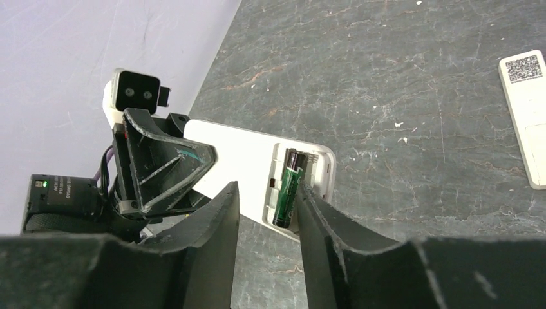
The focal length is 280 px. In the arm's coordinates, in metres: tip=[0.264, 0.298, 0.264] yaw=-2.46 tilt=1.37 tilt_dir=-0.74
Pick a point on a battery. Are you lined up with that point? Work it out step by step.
Battery: at (296, 159)
Where the gripper would land if lowered straight down: (278, 191)
Offset right in the image ~ 0.016 m
Offset up in the image ~ 0.014 m
Image right, in the arm's axes = (cos(yaw), sin(yaw)) = (cos(-2.46), sin(-2.46)) = (-0.777, -0.630)
Image up, in the arm's axes = (-sin(yaw), cos(yaw)) = (0.630, -0.777)
Move = offset right * image right + offset up * image up = 0.016 * (-0.777, -0.630) + 0.014 * (0.630, -0.777) = (-0.004, -0.021) m
New position = tip + move = (0.264, 0.298) + (-0.004, -0.021) = (0.260, 0.277) m
Distance to move = sqrt((-0.004)**2 + (-0.021)**2) = 0.021 m
Lined up (within 0.02 m)? 0.021 >= 0.02, so no
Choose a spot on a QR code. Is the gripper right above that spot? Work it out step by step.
QR code: at (524, 67)
Where the gripper would land if lowered straight down: (278, 191)
Offset right in the image ~ 0.174 m
Offset up in the image ~ 0.164 m
Image right, in the arm's axes = (cos(yaw), sin(yaw)) = (cos(-2.46), sin(-2.46)) = (-0.777, -0.630)
Image up, in the arm's axes = (-sin(yaw), cos(yaw)) = (0.630, -0.777)
Move = offset right * image right + offset up * image up = 0.174 * (-0.777, -0.630) + 0.164 * (0.630, -0.777) = (-0.032, -0.237) m
New position = tip + move = (0.264, 0.298) + (-0.032, -0.237) = (0.232, 0.061) m
Distance to move = sqrt((-0.032)**2 + (-0.237)**2) = 0.239 m
Lined up (within 0.02 m)? 0.239 >= 0.02, so no
